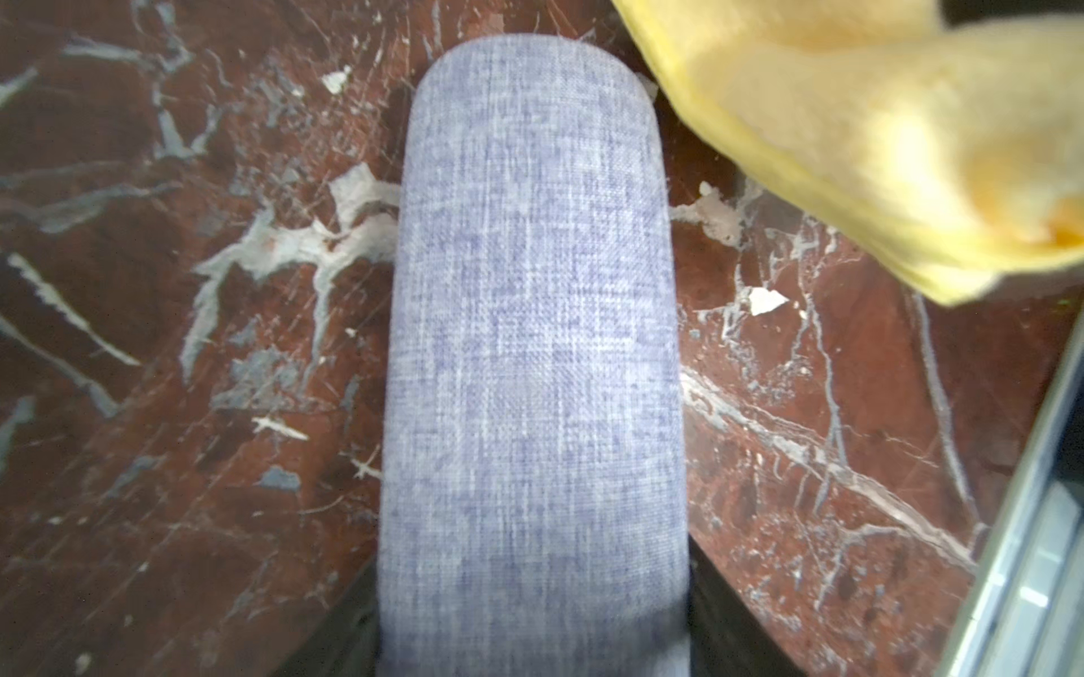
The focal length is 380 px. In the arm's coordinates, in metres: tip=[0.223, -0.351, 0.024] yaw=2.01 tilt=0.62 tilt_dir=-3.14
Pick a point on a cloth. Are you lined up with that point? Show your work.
Cloth: at (532, 558)
Where the gripper would land if lowered straight down: (540, 551)
Error right in the image ≈ -0.010 m
Error up in the image ≈ 0.011 m
Image right, in the arm's axes = (cos(yaw), sin(yaw)) = (cos(2.01), sin(2.01)) = (-0.425, 0.905)
Image up, in the arm's axes = (-sin(yaw), cos(yaw)) = (-0.905, -0.425)
Move = error right × image right + error up × image up = -0.010 × (-0.425, 0.905) + 0.011 × (-0.905, -0.425) = (-0.006, -0.014) m
Target = tip + move = (0.223, -0.351) + (-0.006, -0.014) = (0.217, -0.365) m
Length of the move = √((-0.006)² + (-0.014)²) = 0.015 m
Lined up (within 0.02 m)? 0.015 < 0.02, so yes
